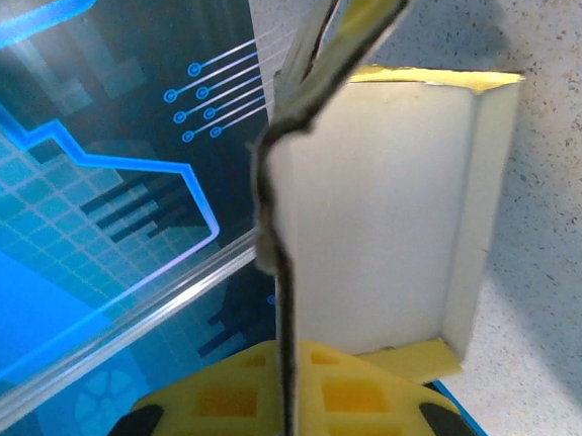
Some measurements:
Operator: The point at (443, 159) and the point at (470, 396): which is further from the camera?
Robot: the point at (470, 396)
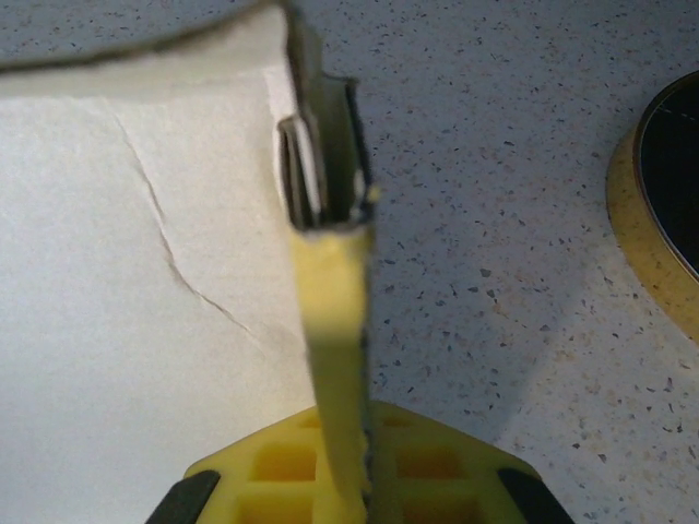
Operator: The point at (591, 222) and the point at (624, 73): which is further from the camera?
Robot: the point at (624, 73)
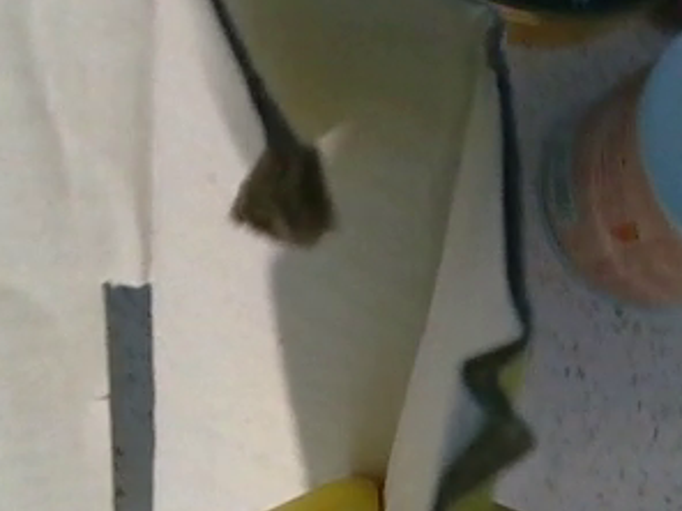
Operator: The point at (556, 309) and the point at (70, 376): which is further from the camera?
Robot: the point at (556, 309)
